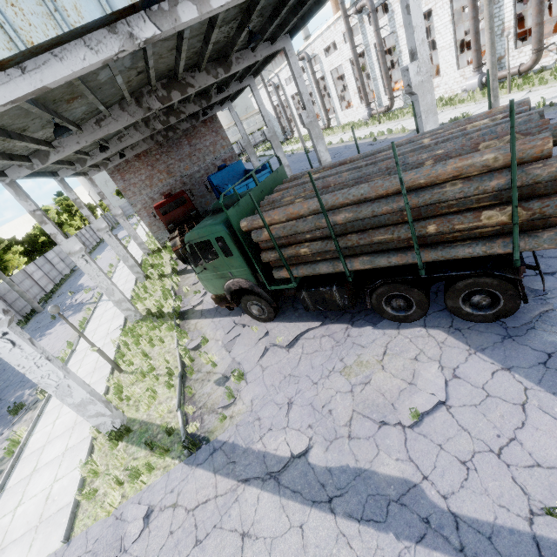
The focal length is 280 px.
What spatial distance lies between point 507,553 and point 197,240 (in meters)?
8.22

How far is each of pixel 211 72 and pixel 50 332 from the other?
19.7 meters

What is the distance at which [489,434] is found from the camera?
4371mm

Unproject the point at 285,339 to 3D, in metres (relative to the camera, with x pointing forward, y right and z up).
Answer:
(8.09, 0.19, -1.78)

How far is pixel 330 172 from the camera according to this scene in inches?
268

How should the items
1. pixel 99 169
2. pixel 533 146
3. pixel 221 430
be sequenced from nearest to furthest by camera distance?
pixel 533 146
pixel 221 430
pixel 99 169

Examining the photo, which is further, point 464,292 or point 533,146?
point 464,292

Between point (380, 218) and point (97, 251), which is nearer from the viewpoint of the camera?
point (380, 218)

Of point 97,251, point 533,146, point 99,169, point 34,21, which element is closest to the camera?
point 533,146

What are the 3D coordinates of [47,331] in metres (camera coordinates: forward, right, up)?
(20.09, -16.67, -3.80)

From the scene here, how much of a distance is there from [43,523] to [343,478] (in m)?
7.43

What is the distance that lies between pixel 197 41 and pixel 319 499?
517 inches

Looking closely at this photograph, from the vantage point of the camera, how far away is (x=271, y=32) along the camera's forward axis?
11695 mm

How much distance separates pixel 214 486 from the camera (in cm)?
559

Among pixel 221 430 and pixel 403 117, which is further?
pixel 403 117

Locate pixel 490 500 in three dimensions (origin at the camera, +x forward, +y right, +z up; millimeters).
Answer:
(3789, 2883, -3025)

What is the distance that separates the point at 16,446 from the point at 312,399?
1097 cm

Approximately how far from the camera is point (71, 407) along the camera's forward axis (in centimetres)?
754

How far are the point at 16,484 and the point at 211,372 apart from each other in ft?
21.3

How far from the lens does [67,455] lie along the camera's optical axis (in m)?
8.26

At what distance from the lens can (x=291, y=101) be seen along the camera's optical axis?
50062 millimetres

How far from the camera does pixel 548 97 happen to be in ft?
48.2

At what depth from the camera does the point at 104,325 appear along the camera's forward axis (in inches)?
623
